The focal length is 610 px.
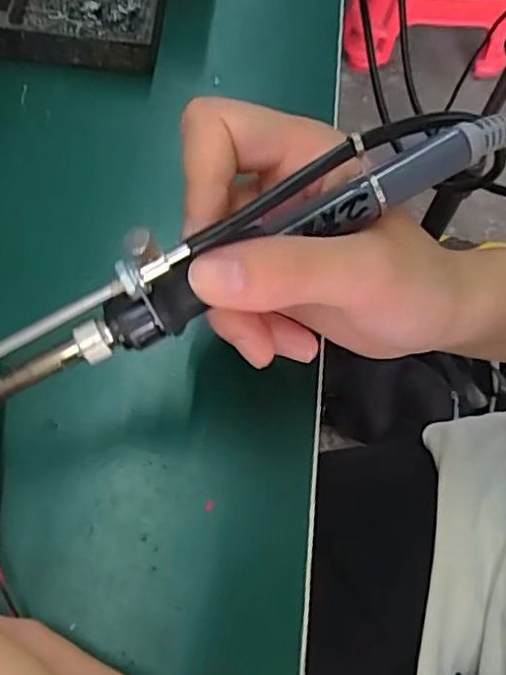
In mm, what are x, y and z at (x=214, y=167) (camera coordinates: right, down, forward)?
(-13, -49, 185)

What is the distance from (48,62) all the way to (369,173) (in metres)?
0.200

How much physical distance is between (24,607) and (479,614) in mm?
239

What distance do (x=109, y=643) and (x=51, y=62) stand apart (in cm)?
26.7

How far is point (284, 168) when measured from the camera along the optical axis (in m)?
0.196

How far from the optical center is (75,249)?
29.8 cm

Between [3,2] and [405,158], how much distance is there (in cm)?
22.3

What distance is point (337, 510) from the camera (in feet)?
1.186

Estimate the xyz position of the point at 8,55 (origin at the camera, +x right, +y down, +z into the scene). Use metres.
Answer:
(-0.121, -0.136, 0.303)

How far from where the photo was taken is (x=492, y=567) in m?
0.321

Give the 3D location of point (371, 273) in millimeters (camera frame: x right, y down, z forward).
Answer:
(33, -17, 180)

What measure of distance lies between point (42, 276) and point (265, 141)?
0.491 feet

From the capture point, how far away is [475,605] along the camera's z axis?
32.0 centimetres

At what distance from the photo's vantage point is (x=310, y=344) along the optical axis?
0.688 ft

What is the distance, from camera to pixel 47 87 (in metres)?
0.300

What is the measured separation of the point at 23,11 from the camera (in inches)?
12.10

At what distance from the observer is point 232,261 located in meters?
0.172
